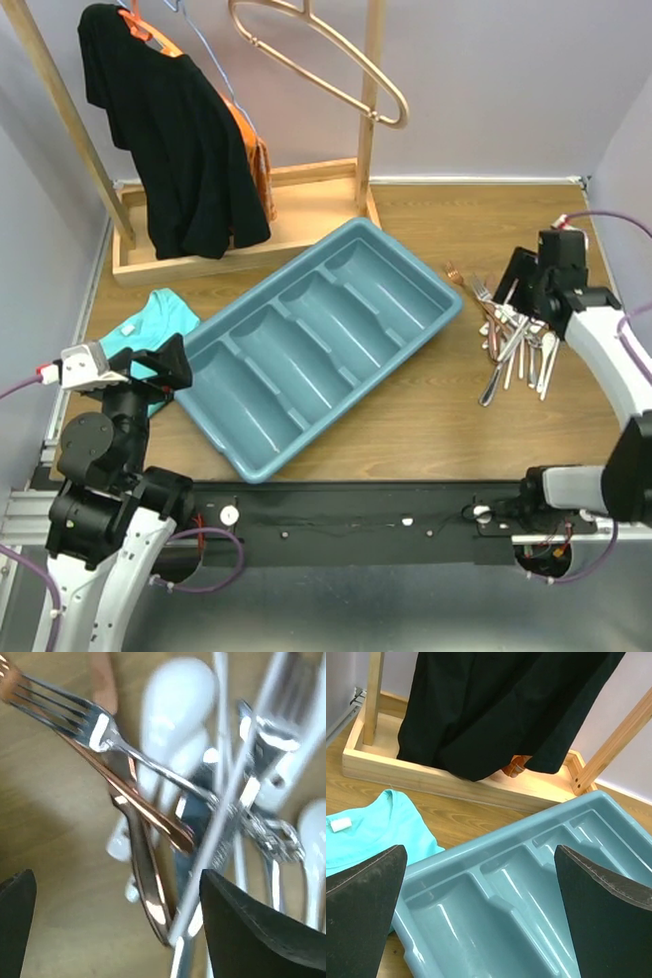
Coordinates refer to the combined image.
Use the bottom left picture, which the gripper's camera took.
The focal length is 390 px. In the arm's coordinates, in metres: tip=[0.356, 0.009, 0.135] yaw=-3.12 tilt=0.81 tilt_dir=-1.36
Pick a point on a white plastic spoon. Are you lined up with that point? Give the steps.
White plastic spoon: pixel (178, 697)
Spot straight below the gripper: (156, 842)
Offset right in the image ~ 0.017 m
Offset up in the image ~ 0.091 m
Image right, in the arm's axes = (cos(yaw), sin(yaw)) = (cos(-3.12), sin(-3.12)) = (-1.000, -0.022)
Image up, in the arm's axes = (-sin(yaw), cos(yaw)) = (0.022, -1.000)
Move = offset right * image right + offset up * image up = 0.017 * (-1.000, -0.022) + 0.091 * (0.022, -1.000) = (-0.015, -0.091) m
Goal = tip + move = (0.356, 0.009) + (-0.015, -0.091) = (0.341, -0.082) m
Distance to move = sqrt((-0.015)**2 + (-0.091)**2) = 0.092 m
Lined up (within 0.02 m)? 0.092 >= 0.02, so no
